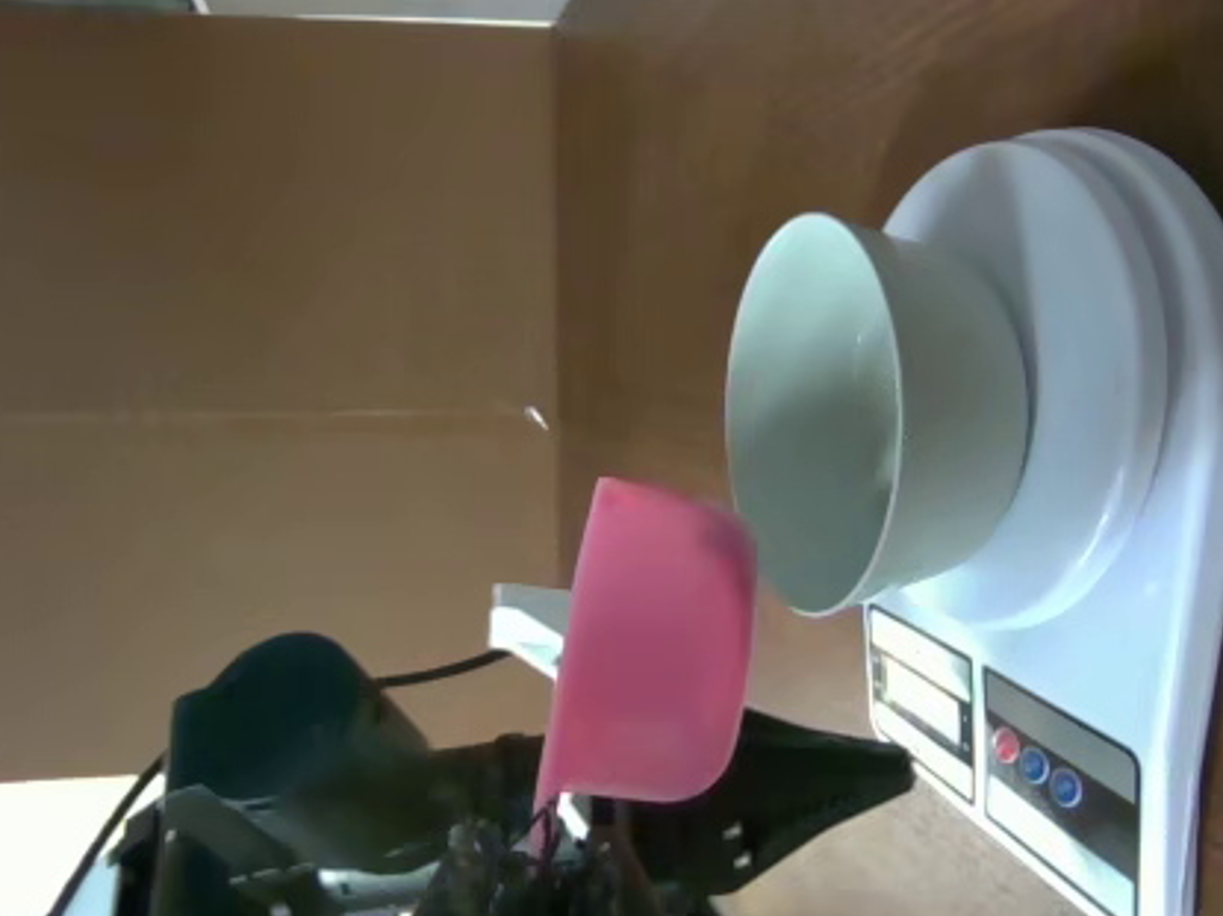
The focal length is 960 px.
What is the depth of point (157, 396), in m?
1.016
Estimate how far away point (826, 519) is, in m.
0.333
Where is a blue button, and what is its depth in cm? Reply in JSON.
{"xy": [1071, 790], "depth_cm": 27.7}
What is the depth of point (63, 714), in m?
1.039
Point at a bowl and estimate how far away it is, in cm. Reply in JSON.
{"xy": [853, 475], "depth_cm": 33.9}
